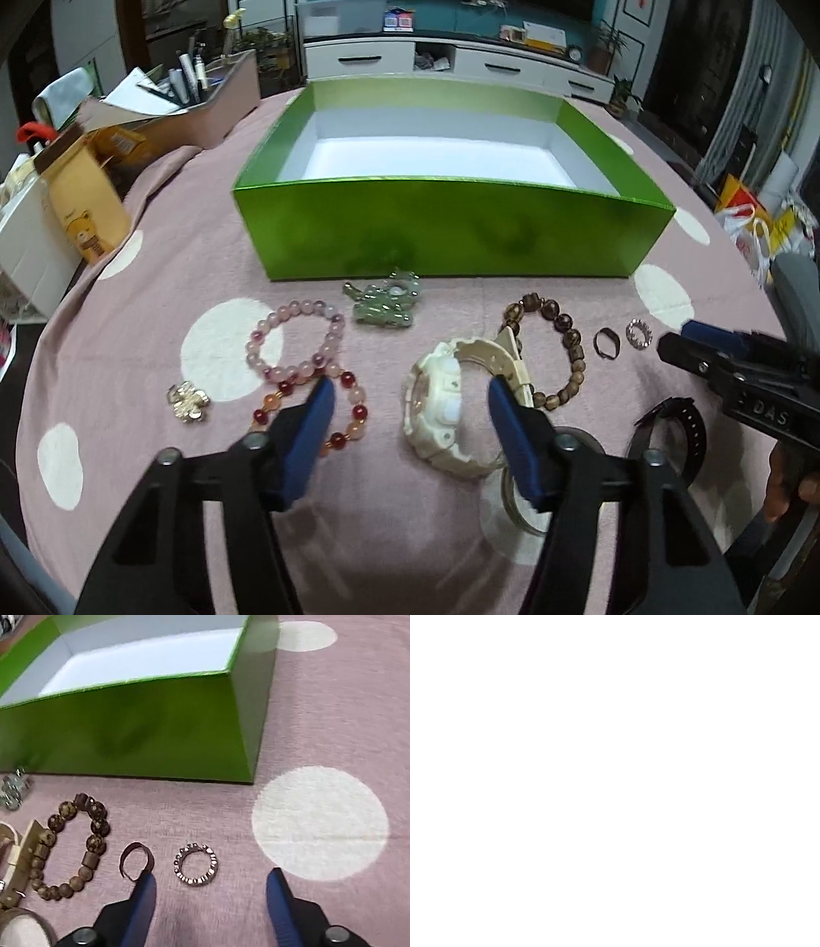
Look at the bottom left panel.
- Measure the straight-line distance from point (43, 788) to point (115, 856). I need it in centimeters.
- Somewhere around 10.0 cm.
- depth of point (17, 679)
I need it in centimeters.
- The depth is 29.0 cm.
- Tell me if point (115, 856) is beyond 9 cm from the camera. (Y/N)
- Y.
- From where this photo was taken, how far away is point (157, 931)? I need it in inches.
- Looks like 5.3 in.
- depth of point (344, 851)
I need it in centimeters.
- Roughly 13.5 cm.
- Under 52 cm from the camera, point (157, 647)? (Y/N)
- Y.
